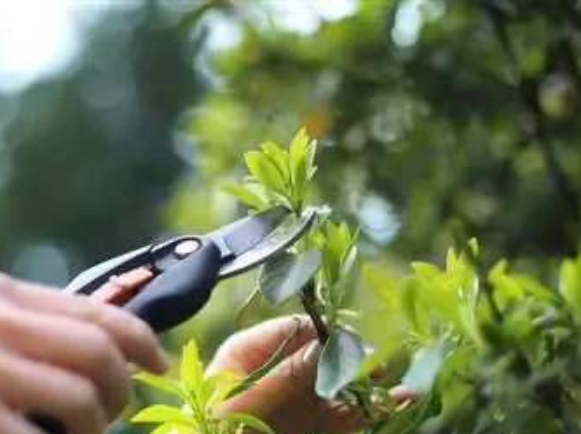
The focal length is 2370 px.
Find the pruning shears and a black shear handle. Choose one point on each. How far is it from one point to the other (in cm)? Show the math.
Pruning shears: at (184, 271), depth ≈ 123.8 cm
Black shear handle: at (164, 304), depth ≈ 121.3 cm
Offset in the image plane ≈ 2.0 cm
Depth offset = 123.8 - 121.3 = 2.5 cm
Straight-line distance = sqrt(offset in the image plane^2 + depth offset^2) = sqrt(2.0^2 + 2.5^2) = 3.2 cm
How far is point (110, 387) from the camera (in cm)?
107.4
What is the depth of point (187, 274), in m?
1.234
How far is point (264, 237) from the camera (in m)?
1.261
